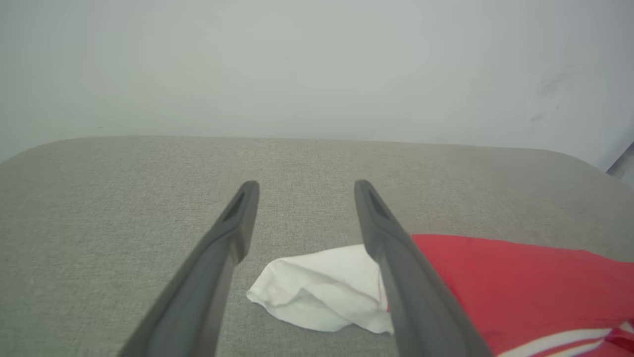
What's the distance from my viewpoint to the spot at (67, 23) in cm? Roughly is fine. ~41 centimeters
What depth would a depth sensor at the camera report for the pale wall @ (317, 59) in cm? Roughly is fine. ~50 centimeters
